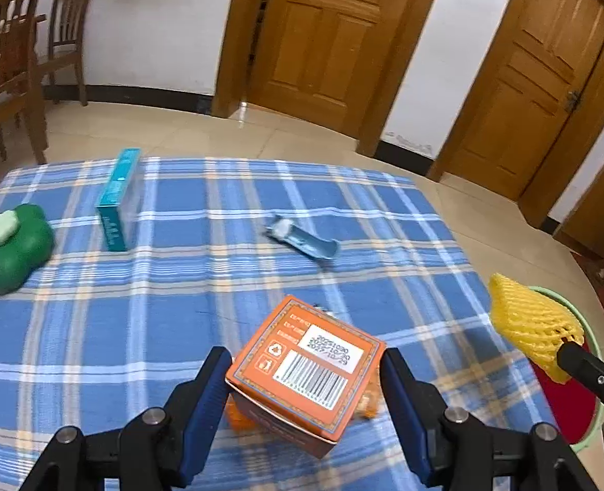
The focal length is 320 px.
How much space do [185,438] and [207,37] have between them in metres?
1.89

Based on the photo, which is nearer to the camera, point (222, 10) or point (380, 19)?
point (222, 10)

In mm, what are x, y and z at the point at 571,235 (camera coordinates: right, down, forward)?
(2065, -130, 1802)

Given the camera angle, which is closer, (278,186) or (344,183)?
(278,186)

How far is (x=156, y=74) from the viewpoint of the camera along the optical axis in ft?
5.27

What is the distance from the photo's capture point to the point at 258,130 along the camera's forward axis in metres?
1.72

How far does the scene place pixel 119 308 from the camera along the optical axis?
0.20 meters

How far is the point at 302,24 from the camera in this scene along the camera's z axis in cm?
157.9

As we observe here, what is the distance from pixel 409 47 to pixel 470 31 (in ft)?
1.15

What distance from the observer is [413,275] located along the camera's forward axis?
11.55 inches

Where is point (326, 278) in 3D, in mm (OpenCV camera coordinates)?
(21, 27, 267)

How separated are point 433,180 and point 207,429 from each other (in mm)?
1971

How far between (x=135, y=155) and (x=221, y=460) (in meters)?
0.25

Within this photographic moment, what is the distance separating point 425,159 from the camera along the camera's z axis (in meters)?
1.74

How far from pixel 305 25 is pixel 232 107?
2.214 ft

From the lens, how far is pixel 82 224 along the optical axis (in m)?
0.25

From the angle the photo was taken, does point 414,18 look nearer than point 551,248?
Yes

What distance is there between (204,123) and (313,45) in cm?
79.6

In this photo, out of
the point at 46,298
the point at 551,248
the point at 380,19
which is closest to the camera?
the point at 46,298

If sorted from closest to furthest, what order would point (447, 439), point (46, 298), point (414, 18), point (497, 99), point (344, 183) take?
point (447, 439)
point (46, 298)
point (344, 183)
point (414, 18)
point (497, 99)

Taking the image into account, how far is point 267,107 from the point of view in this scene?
1.97m

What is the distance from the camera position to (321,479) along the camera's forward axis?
0.15 m

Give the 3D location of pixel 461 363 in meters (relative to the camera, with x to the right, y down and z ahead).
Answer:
(0.134, 0.097, 0.230)
